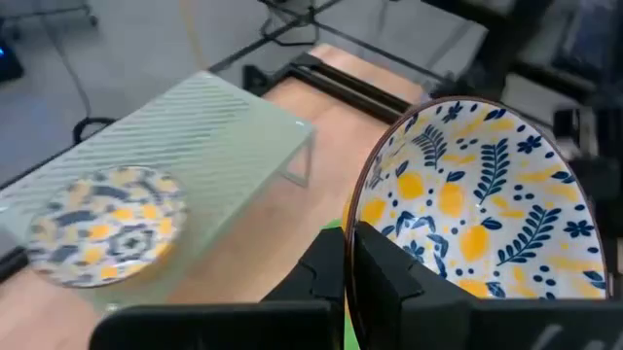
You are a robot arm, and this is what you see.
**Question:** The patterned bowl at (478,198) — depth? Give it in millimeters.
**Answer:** 158 mm

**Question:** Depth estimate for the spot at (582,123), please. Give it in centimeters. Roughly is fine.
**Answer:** 27 cm

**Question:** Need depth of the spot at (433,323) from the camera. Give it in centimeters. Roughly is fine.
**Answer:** 5 cm

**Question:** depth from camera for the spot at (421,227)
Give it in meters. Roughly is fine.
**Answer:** 0.15 m

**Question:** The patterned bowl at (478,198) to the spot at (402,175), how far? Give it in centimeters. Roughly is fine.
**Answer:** 4 cm

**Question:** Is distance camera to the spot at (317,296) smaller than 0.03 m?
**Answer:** no

